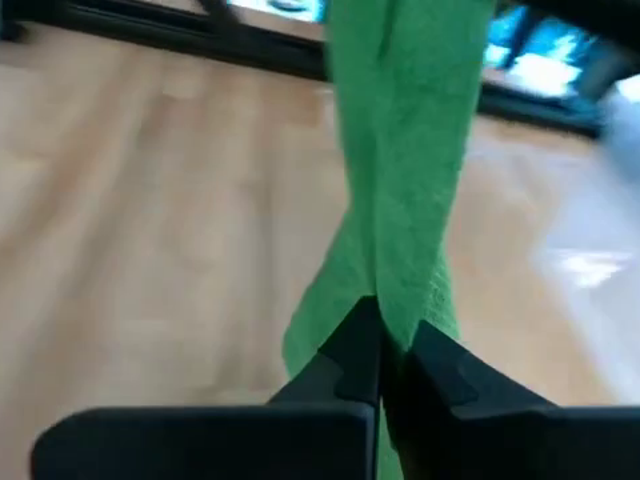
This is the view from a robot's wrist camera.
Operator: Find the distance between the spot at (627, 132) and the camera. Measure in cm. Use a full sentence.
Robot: From where the picture was taken, the spot at (627, 132) is about 60.2 centimeters away.
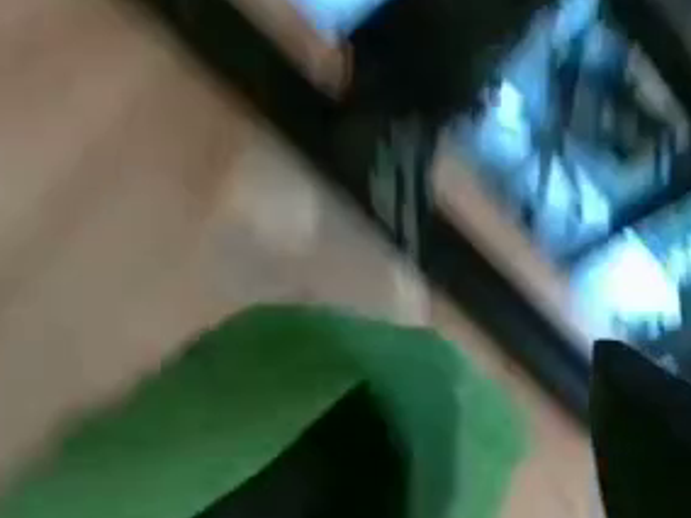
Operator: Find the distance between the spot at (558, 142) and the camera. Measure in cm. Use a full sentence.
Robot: From where the picture was taken, the spot at (558, 142) is about 288.6 centimeters away.
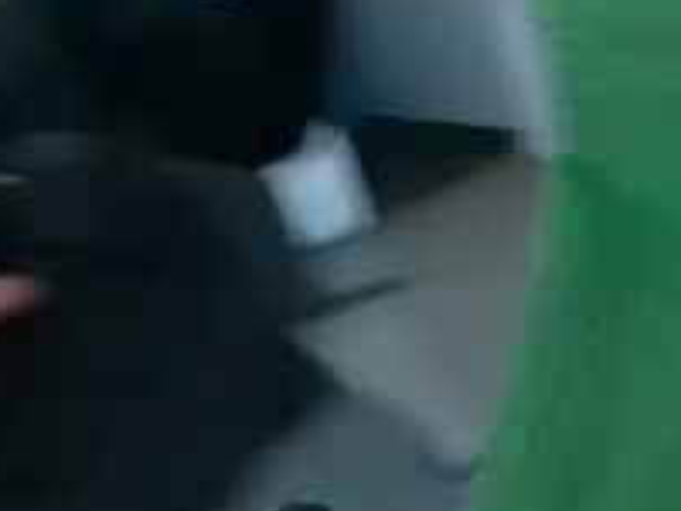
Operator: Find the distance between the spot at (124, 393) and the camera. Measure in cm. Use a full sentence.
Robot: From where the picture was taken, the spot at (124, 393) is about 56.7 centimeters away.
